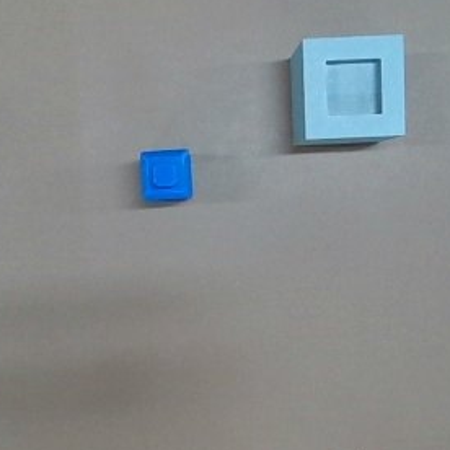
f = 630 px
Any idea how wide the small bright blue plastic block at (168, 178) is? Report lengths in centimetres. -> Approximately 4.7cm
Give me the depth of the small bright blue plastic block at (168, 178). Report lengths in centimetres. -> Approximately 57.8cm
